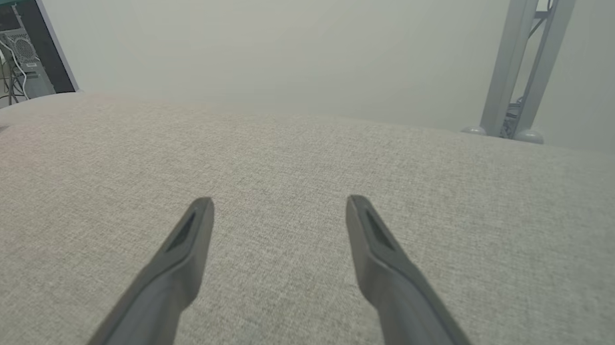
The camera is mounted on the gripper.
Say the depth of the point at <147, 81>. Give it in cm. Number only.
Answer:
73.1
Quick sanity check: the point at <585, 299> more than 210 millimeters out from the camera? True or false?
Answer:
False
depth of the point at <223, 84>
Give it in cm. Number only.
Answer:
65.5
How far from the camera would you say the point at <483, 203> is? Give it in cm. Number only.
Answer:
17.9
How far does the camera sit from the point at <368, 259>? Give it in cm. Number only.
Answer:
8.3
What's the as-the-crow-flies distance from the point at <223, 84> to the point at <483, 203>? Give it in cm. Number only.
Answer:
57.7
